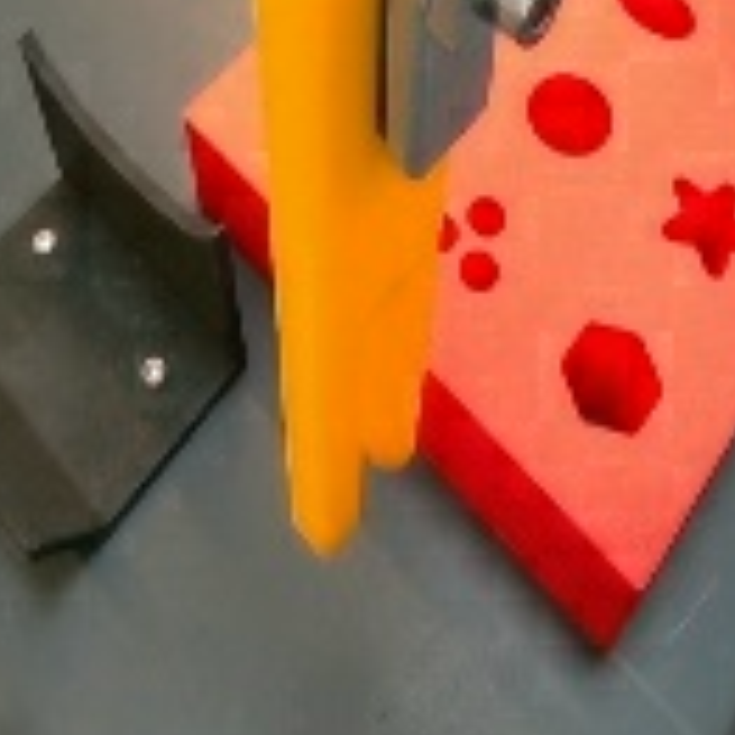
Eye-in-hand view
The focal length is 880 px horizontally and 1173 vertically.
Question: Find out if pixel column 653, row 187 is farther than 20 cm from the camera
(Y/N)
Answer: Y

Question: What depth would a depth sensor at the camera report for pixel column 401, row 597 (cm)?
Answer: It's roughly 34.3 cm from the lens.

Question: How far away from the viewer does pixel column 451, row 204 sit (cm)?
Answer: 35.0 cm from the camera.

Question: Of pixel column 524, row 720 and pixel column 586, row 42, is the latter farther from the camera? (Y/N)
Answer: Y

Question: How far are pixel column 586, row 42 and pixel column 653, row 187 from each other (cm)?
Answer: Around 6.5 cm.

